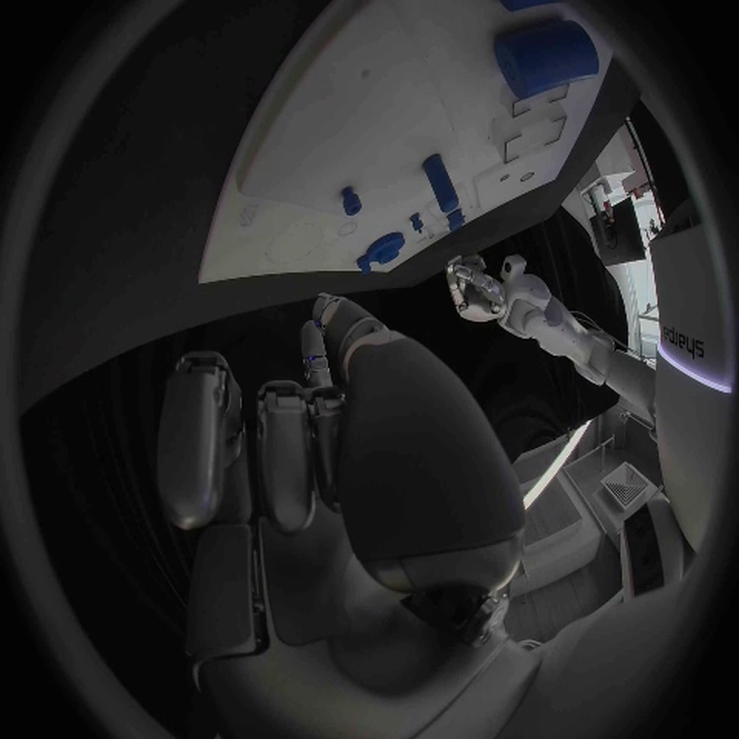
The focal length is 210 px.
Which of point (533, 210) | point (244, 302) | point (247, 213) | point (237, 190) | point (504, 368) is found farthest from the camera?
point (504, 368)

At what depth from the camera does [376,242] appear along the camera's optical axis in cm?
27.4

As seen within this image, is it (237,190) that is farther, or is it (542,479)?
(542,479)

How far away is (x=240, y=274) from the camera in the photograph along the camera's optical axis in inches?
7.48

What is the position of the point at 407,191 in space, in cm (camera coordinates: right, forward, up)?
(3.8, 16.1, 13.0)

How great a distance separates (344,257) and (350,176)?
0.17m

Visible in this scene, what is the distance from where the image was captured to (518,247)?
100.7cm

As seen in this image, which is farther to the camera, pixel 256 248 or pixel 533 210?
pixel 533 210

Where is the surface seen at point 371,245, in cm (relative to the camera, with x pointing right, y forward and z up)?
(0.9, 28.0, 14.3)

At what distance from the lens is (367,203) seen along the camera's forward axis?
0.16 metres

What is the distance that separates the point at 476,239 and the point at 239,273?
57.4cm

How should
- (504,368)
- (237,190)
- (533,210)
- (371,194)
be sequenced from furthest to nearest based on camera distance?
(504,368)
(533,210)
(371,194)
(237,190)

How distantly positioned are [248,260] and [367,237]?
0.15 m

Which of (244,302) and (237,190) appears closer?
(237,190)

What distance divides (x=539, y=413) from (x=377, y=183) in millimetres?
1367

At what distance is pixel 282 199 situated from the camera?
0.367 ft

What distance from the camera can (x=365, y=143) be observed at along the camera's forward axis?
9.7 cm

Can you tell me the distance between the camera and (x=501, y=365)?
3.194ft

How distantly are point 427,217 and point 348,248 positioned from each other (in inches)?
4.73

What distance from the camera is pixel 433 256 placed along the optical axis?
0.51 meters

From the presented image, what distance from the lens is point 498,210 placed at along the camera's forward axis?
318 mm

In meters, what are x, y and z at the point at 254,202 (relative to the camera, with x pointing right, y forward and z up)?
(-0.079, 0.116, 0.095)
